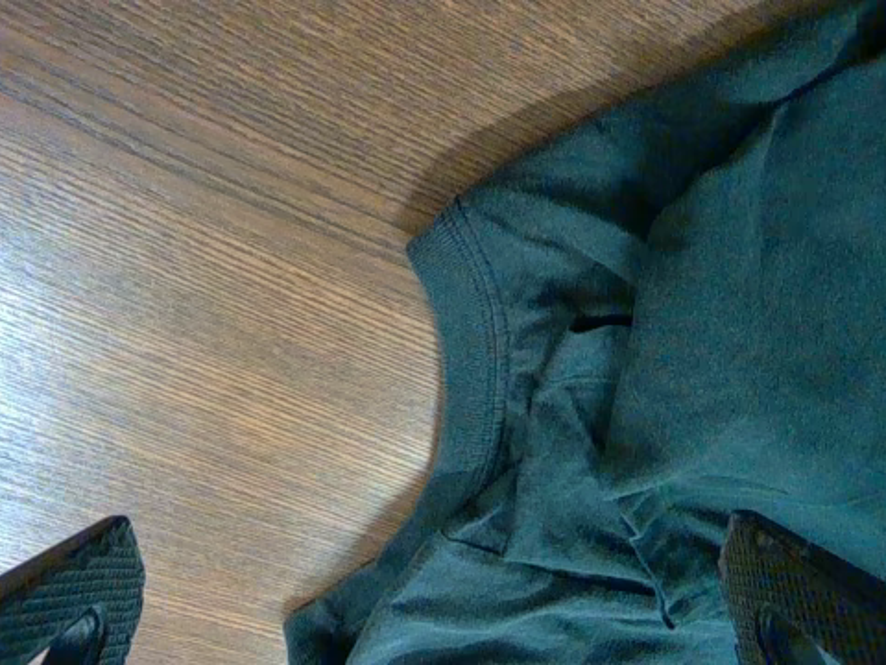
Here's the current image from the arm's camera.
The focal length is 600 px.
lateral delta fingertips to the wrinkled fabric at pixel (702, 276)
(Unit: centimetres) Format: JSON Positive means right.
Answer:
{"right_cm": 8.3}
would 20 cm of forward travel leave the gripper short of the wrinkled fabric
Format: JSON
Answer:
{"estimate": false}
